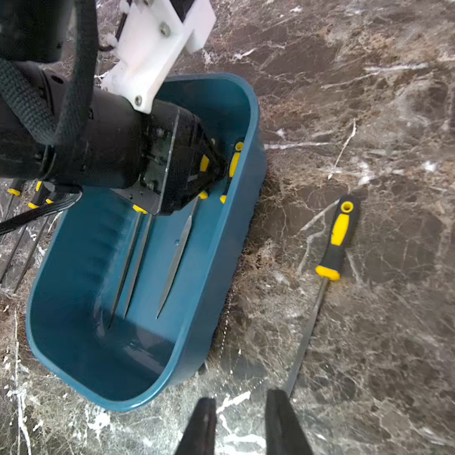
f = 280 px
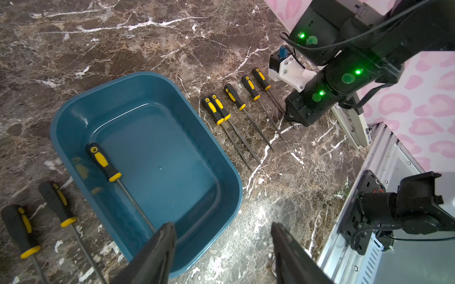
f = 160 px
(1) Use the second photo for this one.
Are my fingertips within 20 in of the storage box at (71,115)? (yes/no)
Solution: Yes.
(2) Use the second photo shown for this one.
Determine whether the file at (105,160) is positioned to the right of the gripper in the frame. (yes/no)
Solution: No.
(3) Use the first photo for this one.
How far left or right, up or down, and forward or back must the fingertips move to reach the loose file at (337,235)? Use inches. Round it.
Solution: 3 in to the right, 0 in up and 5 in forward from the fingertips.
